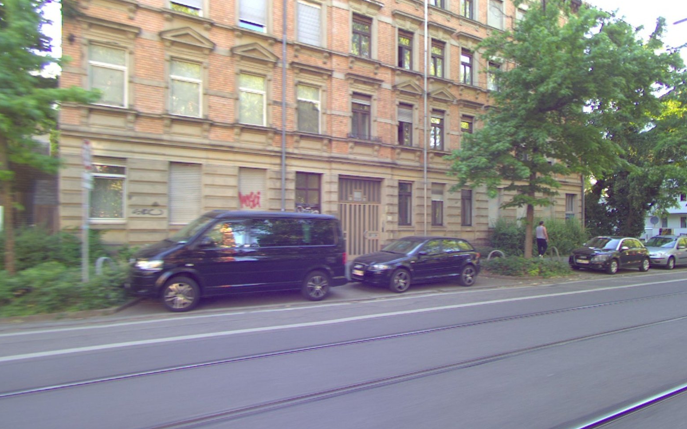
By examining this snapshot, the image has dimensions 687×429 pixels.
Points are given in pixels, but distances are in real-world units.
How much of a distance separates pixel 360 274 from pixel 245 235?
11.6 ft

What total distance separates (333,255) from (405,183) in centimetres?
1497

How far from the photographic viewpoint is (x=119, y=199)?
14890 mm

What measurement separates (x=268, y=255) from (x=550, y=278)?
9353mm

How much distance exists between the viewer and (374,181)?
785 inches

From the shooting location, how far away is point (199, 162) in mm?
15708

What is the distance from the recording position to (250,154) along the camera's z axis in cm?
1650

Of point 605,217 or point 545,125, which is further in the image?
point 605,217

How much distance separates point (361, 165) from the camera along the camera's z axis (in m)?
18.8

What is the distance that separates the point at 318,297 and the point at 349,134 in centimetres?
960

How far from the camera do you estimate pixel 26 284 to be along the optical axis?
866cm

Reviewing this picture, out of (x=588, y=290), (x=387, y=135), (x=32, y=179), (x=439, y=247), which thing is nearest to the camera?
(x=588, y=290)

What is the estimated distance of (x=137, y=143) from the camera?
1458cm

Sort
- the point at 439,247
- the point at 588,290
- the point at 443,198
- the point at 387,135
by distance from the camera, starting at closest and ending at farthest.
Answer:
the point at 588,290
the point at 439,247
the point at 387,135
the point at 443,198

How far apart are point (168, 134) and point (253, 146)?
2941 millimetres

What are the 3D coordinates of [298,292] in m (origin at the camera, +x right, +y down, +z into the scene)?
(-1.08, 1.82, 10.57)

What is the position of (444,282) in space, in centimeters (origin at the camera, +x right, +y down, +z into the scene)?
(297, 191, 1271)

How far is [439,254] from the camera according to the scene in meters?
12.3

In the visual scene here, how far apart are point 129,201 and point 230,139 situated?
395 cm

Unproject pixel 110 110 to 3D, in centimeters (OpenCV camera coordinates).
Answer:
(-740, -319, 1416)

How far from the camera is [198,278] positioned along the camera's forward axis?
355 inches

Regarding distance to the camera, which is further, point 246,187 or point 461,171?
point 246,187

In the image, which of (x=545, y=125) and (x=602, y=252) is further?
(x=602, y=252)
